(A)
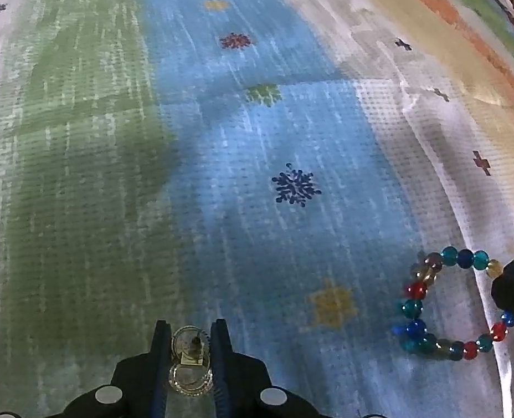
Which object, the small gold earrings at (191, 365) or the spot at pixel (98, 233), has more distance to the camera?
the spot at pixel (98, 233)
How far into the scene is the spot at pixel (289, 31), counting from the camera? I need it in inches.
8.8 inches
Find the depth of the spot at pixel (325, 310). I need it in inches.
5.4 inches
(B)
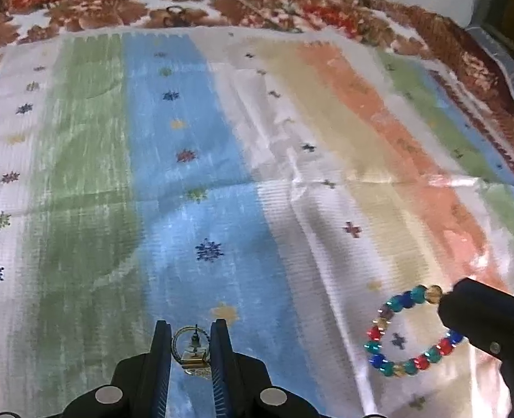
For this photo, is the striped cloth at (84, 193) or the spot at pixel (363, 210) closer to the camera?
the striped cloth at (84, 193)
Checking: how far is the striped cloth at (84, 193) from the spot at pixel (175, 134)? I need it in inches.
4.8 inches
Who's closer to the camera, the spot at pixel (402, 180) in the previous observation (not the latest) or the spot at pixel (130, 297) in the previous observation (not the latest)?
the spot at pixel (130, 297) in the previous observation (not the latest)
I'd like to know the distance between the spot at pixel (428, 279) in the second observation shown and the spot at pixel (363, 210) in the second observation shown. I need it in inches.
3.9 inches
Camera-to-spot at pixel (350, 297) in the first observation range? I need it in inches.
5.6 inches
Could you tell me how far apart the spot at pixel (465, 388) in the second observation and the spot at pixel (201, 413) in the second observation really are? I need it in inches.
9.5 inches
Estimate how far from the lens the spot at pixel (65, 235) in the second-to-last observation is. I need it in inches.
5.2 inches
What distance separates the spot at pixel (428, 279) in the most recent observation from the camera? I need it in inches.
12.3 inches
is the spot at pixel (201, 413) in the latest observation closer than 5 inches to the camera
nope
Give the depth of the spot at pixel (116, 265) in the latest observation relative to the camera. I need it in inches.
9.9 inches
